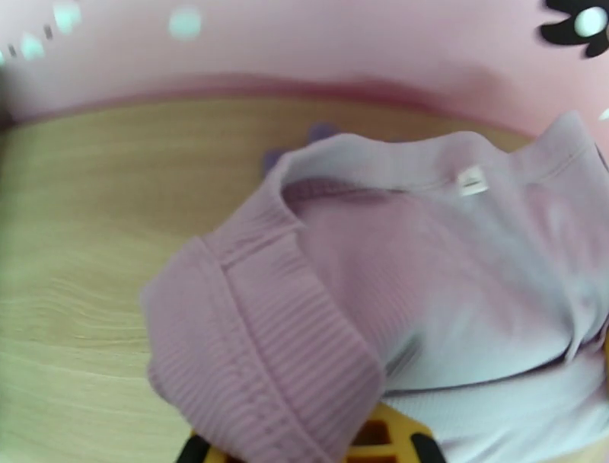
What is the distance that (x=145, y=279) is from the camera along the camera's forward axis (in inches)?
7.35

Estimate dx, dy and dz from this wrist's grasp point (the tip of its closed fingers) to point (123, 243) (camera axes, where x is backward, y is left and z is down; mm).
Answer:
(-98, 126, -45)

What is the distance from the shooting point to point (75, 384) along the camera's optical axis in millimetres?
158

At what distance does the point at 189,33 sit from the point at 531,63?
10.48 inches

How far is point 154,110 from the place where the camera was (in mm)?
211

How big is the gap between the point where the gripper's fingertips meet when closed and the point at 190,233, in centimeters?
14.4

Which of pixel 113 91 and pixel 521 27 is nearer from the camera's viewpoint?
pixel 521 27

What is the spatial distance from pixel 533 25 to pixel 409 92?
0.432 ft

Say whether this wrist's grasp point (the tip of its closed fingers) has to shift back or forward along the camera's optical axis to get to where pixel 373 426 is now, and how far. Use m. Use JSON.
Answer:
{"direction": "back", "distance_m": 0.024}

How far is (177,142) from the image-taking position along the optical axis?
0.210 meters

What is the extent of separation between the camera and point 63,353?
0.160 m

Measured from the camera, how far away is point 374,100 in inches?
9.94

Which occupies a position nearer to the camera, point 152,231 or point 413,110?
point 152,231

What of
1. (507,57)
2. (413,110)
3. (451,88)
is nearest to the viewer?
(507,57)

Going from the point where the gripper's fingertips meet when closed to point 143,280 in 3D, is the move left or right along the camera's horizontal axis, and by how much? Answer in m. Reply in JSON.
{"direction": "left", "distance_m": 0.109}

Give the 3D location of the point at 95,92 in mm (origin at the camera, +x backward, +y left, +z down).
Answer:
(-192, 173, -119)

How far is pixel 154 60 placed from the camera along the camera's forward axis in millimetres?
180

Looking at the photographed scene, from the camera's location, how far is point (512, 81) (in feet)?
0.689

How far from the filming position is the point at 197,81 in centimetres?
21.1

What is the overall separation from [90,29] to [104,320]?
0.646 ft

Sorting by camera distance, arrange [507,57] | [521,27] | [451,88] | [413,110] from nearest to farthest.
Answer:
[521,27], [507,57], [451,88], [413,110]

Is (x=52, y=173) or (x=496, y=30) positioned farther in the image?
(x=52, y=173)

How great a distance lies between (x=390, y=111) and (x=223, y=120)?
0.456 feet

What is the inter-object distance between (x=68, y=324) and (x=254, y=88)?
0.741 feet

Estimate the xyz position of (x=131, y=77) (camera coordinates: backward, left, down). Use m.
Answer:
(-0.190, 0.134, -0.122)

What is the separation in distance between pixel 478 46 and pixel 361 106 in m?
0.114

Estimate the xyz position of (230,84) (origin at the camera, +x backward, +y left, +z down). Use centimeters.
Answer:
(-22.0, 6.0, -11.9)
